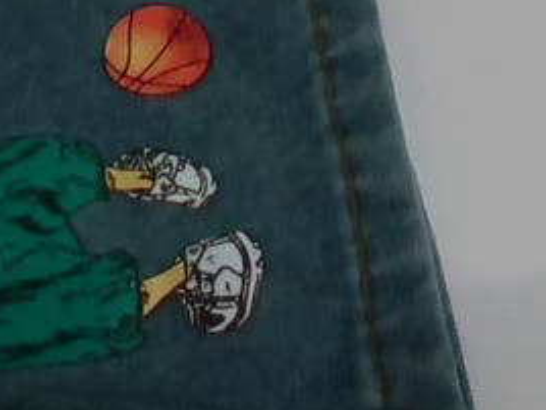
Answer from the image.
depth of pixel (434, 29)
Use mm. 319 mm, roughly.
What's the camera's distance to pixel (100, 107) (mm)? Maybe 302 mm.
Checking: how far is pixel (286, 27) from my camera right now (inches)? Maybe 12.3 in.
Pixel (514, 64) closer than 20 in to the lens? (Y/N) Y
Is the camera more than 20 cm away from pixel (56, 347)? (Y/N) Y
